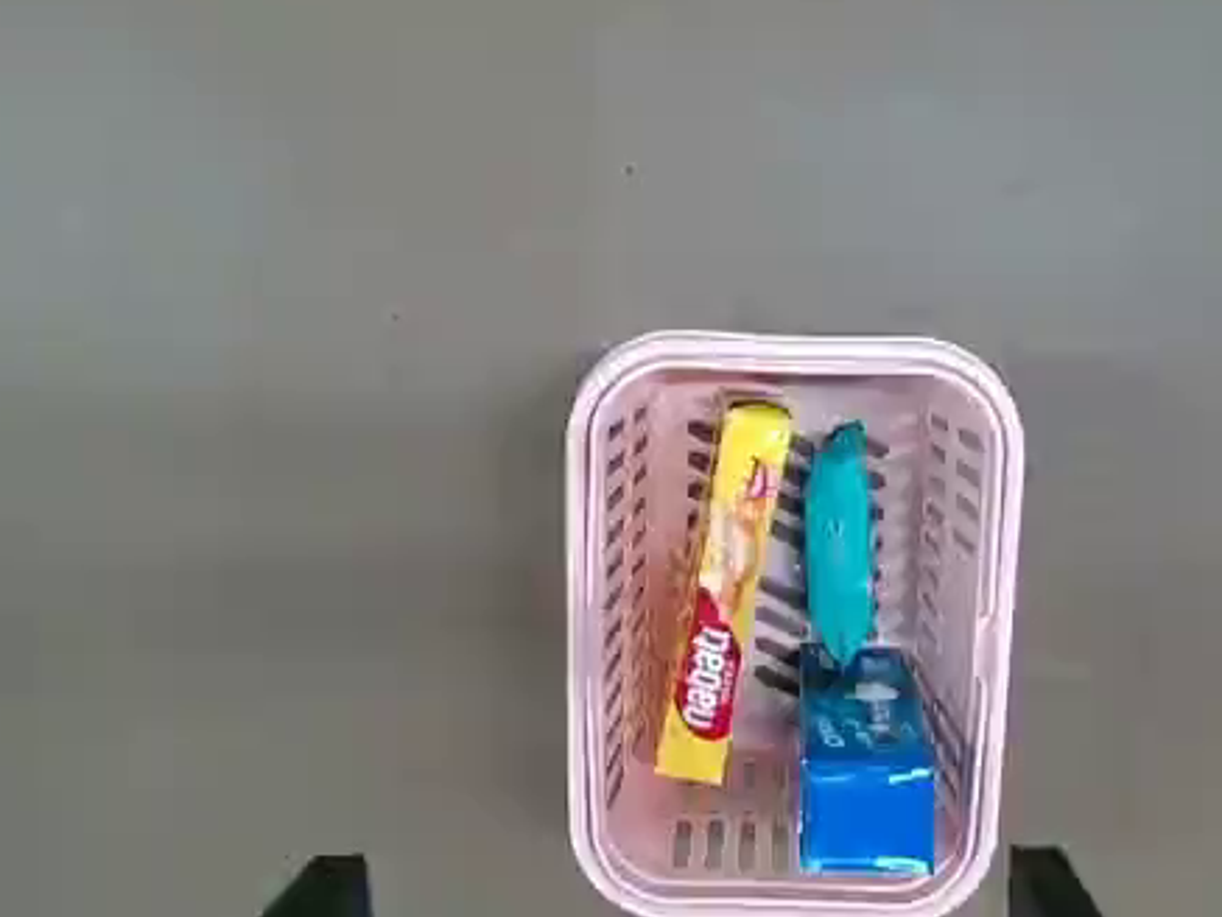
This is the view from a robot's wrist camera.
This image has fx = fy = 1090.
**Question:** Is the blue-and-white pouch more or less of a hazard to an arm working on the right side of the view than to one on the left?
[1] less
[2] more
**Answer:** 2

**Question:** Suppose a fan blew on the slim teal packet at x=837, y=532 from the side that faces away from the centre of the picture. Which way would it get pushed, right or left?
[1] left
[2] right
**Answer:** 1

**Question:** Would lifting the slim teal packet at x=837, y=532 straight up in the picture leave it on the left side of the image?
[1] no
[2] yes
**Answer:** 1

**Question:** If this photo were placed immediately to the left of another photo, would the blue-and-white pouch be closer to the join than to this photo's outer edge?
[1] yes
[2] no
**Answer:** 1

